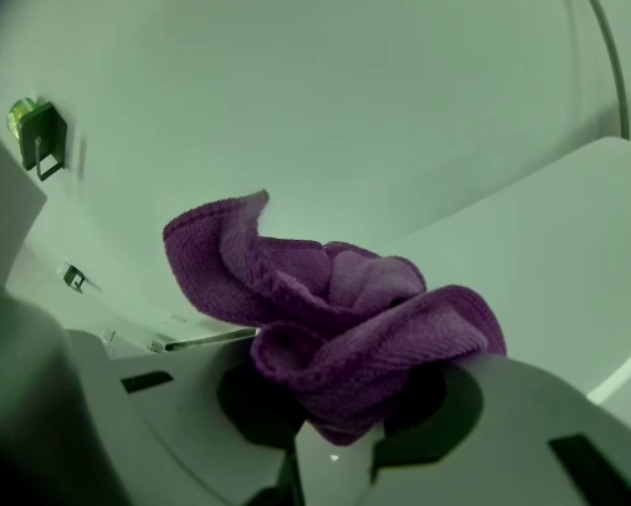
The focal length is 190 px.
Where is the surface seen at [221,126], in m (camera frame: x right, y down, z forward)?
(-0.156, -0.192, 0.250)

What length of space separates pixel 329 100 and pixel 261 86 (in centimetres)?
10.0

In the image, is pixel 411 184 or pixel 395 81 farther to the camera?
pixel 411 184

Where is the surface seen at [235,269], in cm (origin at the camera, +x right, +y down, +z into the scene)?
(-3.2, 0.7, 7.5)

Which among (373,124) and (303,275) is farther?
(373,124)

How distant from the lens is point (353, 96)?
0.205 meters

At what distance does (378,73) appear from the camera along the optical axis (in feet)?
0.579

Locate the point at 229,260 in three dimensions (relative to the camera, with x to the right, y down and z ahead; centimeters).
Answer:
(-3.5, 0.3, 7.6)

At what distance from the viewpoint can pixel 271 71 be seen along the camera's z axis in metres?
0.189

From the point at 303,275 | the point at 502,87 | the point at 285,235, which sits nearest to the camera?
the point at 303,275

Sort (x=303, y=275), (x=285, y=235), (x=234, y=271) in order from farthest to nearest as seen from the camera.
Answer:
(x=285, y=235), (x=303, y=275), (x=234, y=271)

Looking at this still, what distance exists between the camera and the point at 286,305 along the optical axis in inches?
2.94

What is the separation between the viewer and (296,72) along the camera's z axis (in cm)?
18.9

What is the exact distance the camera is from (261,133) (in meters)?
0.258

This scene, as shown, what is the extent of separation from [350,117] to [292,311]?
27.4cm

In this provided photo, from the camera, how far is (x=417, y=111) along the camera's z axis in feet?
0.672

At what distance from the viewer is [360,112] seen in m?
0.221

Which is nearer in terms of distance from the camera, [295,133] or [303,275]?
[303,275]

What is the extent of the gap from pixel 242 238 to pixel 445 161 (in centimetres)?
35.0

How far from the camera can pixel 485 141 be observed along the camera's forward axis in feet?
0.690

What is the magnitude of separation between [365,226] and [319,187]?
138mm

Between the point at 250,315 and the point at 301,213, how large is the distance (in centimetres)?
31.7

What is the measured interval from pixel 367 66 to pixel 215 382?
0.325 meters
